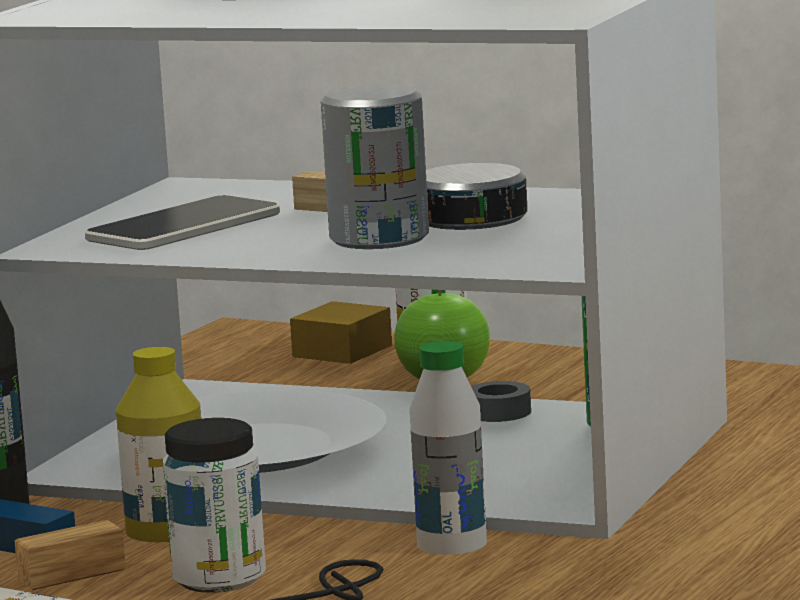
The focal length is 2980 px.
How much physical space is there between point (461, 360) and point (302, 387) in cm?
44.2

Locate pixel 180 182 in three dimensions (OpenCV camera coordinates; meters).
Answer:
(-0.181, -0.097, 2.448)

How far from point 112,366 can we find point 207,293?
224.2 cm

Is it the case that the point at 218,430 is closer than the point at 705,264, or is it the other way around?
the point at 218,430

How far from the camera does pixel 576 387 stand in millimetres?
2454

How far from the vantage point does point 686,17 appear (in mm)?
2192

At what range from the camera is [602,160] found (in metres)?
2.026

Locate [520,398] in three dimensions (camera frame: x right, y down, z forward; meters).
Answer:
(0.095, 0.077, 2.338)

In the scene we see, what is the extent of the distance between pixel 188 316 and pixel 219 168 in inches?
9.37

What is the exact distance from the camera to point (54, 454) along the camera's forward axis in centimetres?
231.1

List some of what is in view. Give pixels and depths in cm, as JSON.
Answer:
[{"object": "block", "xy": [70, 554], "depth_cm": 204.1}]

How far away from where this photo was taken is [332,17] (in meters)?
2.109

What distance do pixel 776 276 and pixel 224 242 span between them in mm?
2722

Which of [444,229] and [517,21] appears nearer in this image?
[517,21]

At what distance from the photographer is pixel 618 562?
2023mm

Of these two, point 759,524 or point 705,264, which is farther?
point 705,264

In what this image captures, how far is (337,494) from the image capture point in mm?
2176

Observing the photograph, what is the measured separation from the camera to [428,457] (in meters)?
2.046
